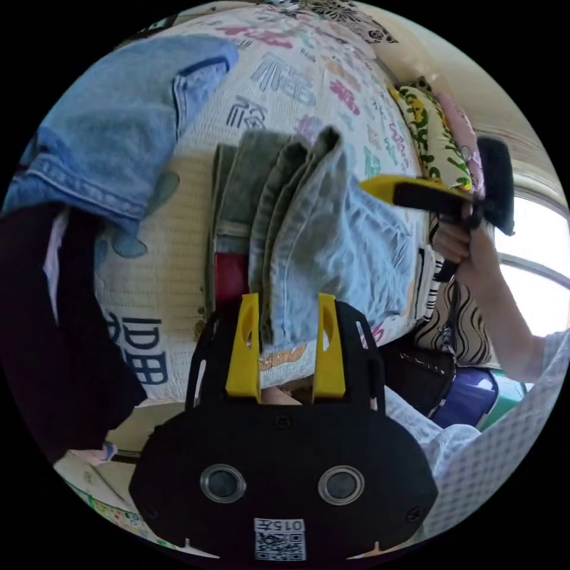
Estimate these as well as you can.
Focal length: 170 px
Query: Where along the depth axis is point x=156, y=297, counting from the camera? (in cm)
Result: ~14.0 cm
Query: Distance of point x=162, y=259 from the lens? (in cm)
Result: ~13.9 cm
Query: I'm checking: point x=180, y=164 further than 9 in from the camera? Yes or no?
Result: no
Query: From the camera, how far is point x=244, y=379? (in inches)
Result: ~2.6 in
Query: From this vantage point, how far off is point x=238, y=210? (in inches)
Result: ~6.1 in
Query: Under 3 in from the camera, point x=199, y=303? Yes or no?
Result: no
